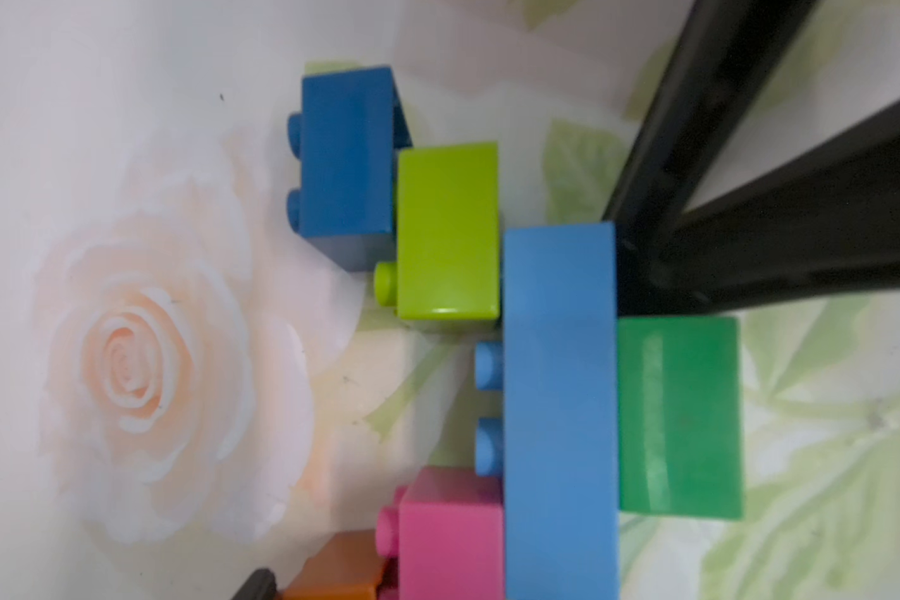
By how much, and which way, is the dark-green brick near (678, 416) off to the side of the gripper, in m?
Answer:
right: 0.048
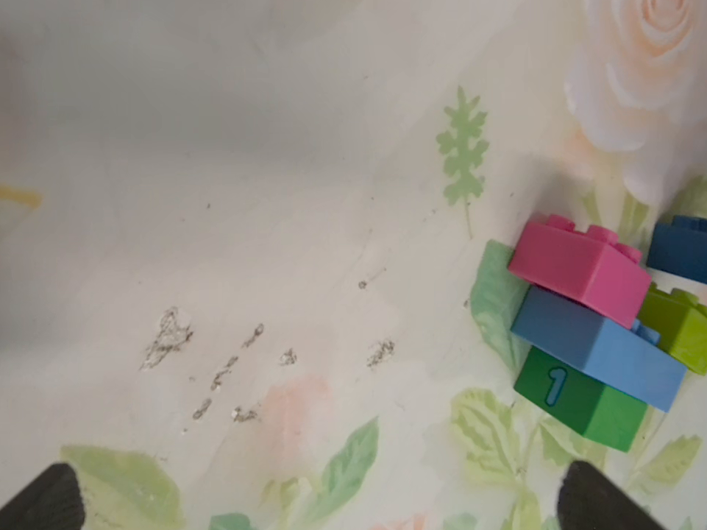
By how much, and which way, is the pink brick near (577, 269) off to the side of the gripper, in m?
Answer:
right: 0.083
